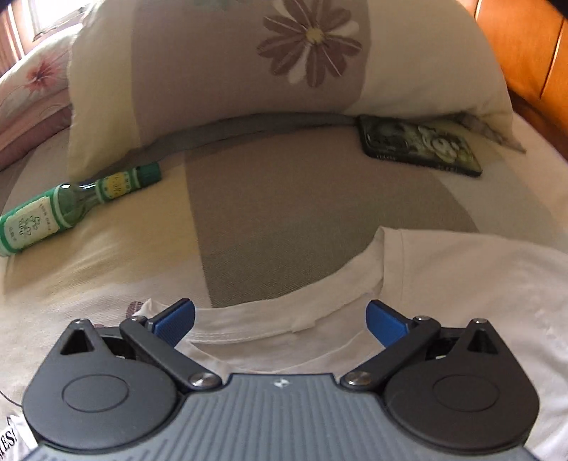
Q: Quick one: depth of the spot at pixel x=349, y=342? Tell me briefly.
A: 14.9 centimeters or so.
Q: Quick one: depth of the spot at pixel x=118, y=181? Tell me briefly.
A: 22.6 centimeters or so.
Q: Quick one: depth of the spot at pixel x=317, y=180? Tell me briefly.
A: 23.4 centimeters or so.
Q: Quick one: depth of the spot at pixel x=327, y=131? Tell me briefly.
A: 28.1 centimeters or so.
